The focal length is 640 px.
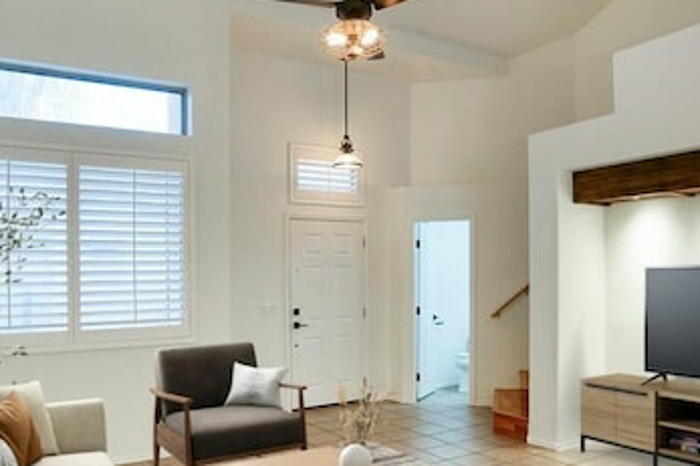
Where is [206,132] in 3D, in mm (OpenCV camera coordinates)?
(-1153, -800, 5292)

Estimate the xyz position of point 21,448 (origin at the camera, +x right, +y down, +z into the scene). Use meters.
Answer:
(-1.57, 1.04, 3.02)

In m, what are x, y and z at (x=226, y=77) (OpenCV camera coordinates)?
(-1.00, -1.25, 5.38)

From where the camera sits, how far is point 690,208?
475 cm

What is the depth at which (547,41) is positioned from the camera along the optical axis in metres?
6.59

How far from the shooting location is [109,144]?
493 centimetres

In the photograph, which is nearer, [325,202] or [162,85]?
[162,85]

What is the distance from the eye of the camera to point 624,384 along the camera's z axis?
183 inches

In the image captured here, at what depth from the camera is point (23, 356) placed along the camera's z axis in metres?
4.50

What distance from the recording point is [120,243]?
4933mm

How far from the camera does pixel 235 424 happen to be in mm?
3908

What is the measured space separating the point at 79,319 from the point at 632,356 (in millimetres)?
4314

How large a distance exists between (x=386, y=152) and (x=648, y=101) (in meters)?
3.12

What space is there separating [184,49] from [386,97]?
255cm

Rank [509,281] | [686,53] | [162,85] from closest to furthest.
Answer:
[686,53], [162,85], [509,281]

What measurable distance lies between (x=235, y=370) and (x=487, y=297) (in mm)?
3173

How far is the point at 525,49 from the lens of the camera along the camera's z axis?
6.76 m

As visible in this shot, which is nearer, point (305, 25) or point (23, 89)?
point (23, 89)

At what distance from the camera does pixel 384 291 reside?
22.9 feet

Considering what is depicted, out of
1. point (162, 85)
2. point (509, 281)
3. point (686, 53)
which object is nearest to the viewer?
point (686, 53)

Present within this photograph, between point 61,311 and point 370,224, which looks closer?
point 61,311

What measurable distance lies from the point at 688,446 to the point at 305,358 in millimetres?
3565

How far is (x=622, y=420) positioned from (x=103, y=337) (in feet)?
12.9
